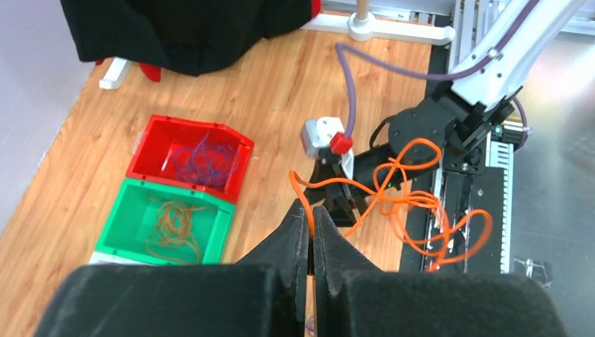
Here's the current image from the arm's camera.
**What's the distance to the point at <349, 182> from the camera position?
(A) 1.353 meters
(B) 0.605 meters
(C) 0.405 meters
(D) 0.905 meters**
(C) 0.405 meters

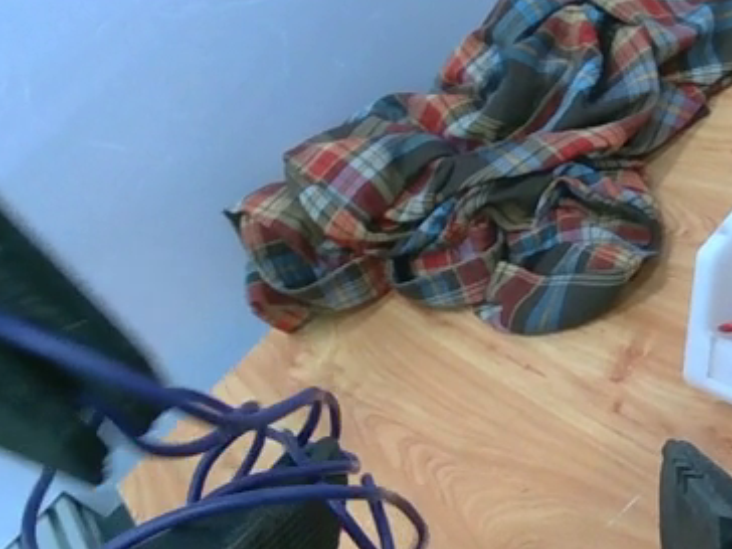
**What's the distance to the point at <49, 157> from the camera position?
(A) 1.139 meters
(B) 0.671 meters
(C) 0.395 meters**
(B) 0.671 meters

